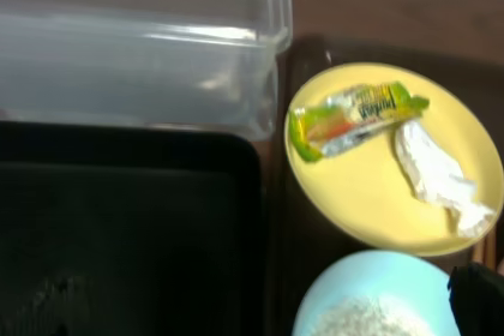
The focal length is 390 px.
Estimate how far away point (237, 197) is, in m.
0.296
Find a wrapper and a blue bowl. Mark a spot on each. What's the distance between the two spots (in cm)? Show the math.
Wrapper: pixel (355, 117), depth ~ 33.7 cm
Blue bowl: pixel (375, 315), depth ~ 25.7 cm
Difference across the image ~ 13.7 cm
Depth difference = 33.7 - 25.7 = 8.0 cm
Straight-line distance = sqrt(difference across the image**2 + depth difference**2) = sqrt(13.7**2 + 8.0**2) = 15.9 cm
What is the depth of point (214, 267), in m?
0.264
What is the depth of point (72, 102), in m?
0.317
